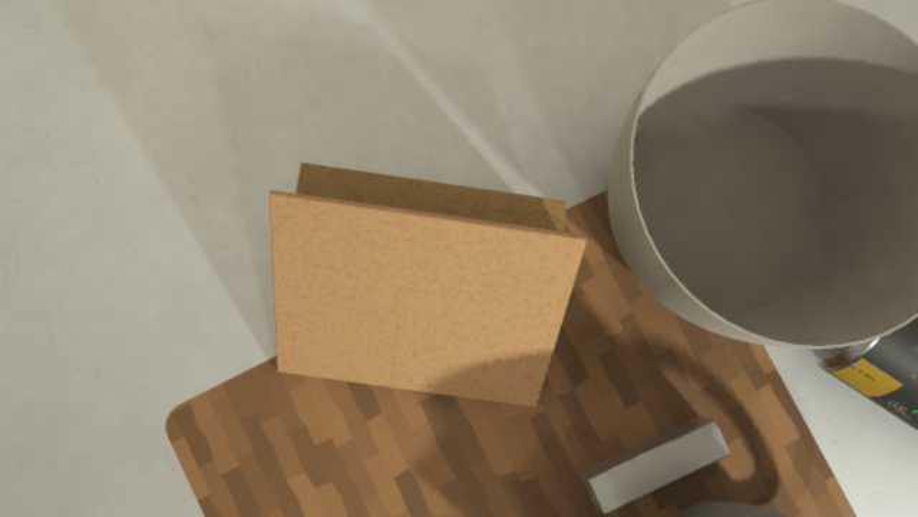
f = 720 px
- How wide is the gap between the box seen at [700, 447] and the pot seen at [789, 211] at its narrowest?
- 5.0 cm
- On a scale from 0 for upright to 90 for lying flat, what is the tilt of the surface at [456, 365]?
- 44 deg
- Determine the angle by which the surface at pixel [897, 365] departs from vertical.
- 55 deg
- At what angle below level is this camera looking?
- 83 deg
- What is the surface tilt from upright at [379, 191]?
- 90 deg
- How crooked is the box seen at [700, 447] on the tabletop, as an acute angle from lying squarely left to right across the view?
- 24 deg
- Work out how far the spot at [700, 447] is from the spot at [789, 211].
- 15.0 cm
